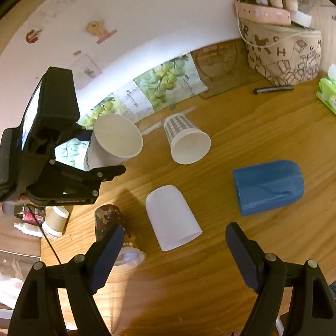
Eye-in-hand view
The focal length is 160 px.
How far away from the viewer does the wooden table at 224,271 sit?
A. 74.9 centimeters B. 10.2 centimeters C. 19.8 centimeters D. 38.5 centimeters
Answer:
C
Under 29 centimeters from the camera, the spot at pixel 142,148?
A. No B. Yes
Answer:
A
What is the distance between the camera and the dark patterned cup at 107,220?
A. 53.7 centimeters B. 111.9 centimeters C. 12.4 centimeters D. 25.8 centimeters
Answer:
D
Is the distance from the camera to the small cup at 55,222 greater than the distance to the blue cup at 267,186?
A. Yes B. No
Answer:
A
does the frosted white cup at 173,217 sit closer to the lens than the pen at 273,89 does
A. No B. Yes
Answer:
B
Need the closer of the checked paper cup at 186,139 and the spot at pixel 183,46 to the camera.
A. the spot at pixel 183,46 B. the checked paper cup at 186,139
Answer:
B
